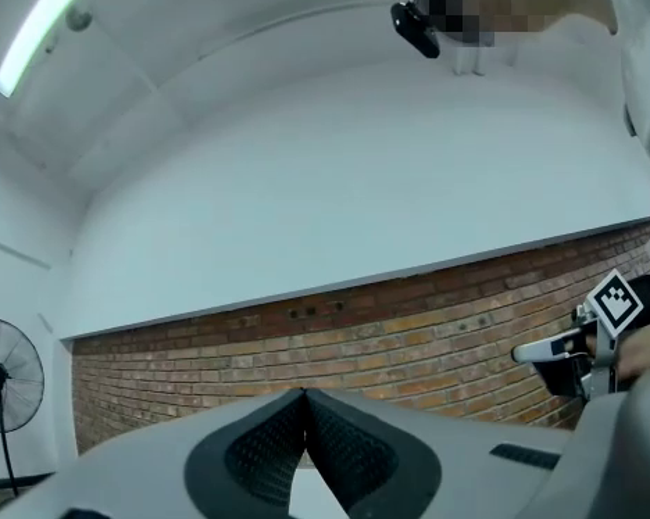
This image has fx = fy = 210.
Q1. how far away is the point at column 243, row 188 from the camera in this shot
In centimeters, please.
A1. 99.3 centimeters

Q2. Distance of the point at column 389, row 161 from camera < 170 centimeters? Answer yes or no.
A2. yes

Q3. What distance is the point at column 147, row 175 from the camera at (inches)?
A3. 53.1 inches

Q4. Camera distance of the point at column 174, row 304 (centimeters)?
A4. 78.7 centimeters

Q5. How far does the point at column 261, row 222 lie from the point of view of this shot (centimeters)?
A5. 87.4 centimeters

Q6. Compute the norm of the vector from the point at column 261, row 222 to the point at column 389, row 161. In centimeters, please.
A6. 62.1 centimeters

